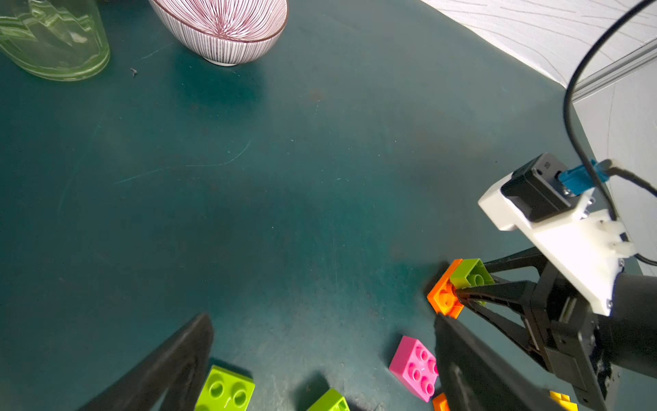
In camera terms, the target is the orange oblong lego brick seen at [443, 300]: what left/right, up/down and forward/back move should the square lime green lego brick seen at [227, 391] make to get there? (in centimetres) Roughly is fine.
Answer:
18 centimeters right, then 2 centimeters up, then 8 centimeters forward
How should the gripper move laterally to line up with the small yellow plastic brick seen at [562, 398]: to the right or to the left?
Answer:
Right
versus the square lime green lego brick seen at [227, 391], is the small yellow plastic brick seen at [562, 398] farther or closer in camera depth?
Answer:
Farther
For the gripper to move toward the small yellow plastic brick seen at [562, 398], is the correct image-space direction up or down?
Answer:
Down
